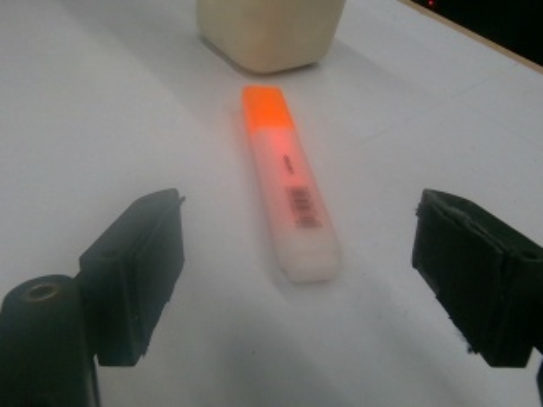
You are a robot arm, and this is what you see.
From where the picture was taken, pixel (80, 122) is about 7.2 in away.
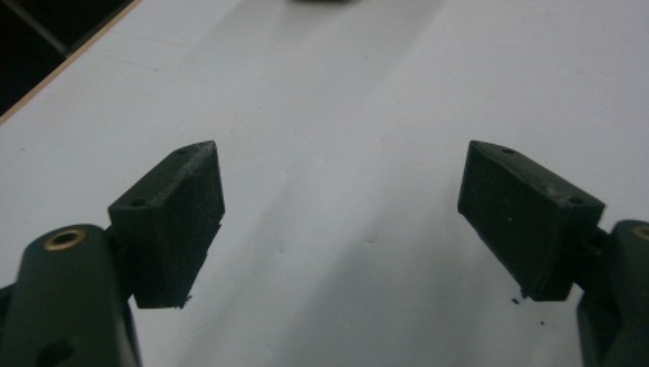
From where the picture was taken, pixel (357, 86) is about 6.8 in away.
